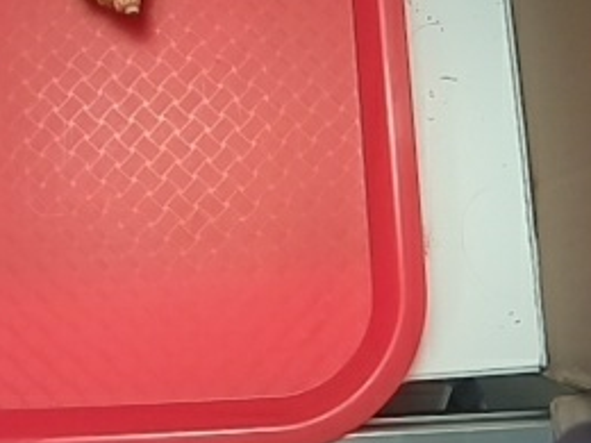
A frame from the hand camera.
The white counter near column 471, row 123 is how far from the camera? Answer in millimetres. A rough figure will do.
324mm
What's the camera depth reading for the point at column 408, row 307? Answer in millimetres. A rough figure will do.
303mm
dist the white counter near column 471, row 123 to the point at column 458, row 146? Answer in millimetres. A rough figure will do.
12mm
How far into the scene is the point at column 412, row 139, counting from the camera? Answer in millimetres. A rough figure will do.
311mm
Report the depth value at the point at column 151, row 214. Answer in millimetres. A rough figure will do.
310mm
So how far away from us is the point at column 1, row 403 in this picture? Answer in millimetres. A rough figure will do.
298mm
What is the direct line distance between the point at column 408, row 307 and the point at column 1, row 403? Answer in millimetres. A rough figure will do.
170mm
